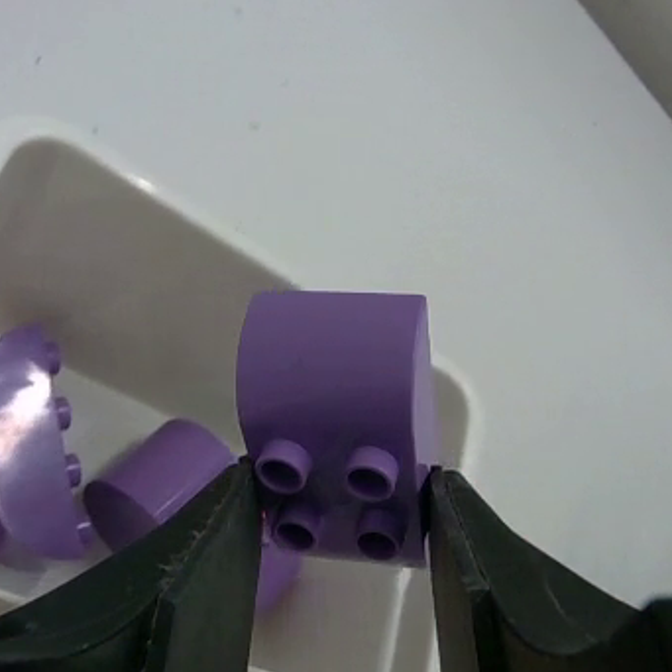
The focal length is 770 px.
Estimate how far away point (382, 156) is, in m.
0.356
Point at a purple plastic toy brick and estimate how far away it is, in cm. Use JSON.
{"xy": [335, 368], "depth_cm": 12.7}
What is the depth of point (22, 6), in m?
0.261
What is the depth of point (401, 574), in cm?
21.0
